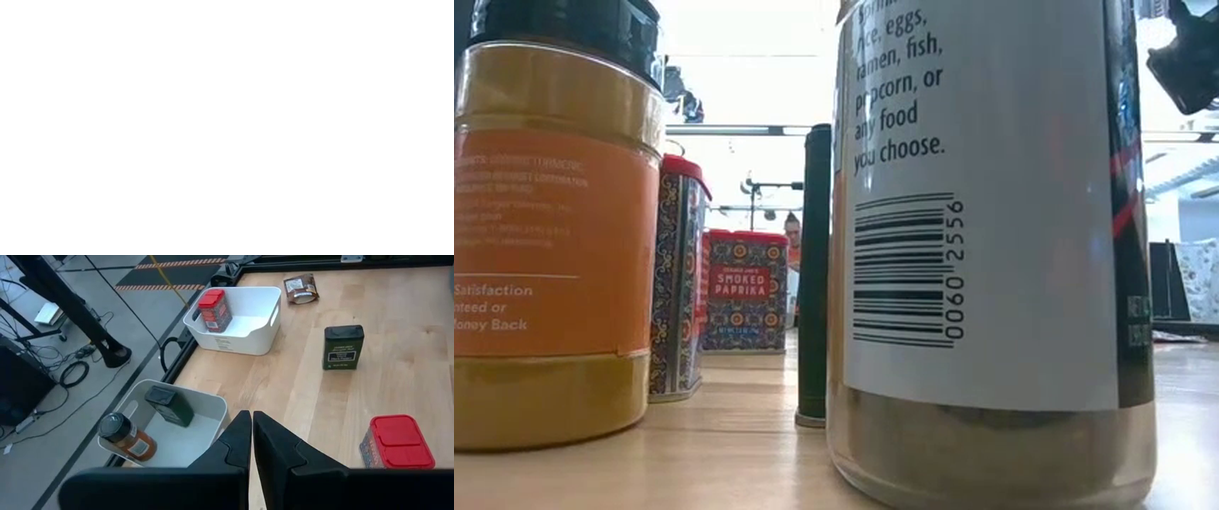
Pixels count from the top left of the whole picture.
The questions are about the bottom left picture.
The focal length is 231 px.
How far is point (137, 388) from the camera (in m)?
0.42
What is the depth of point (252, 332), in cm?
43.9
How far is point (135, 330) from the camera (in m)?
2.26
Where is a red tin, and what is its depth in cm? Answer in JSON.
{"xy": [213, 309], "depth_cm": 51.7}
